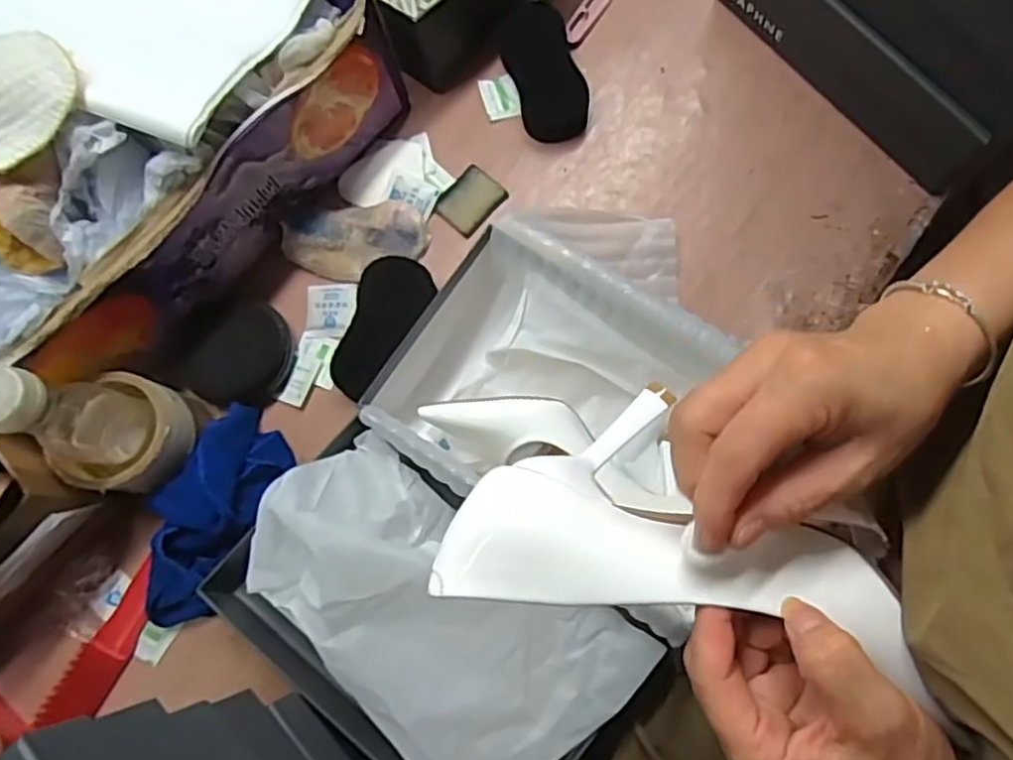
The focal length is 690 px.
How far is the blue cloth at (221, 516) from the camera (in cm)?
56.0
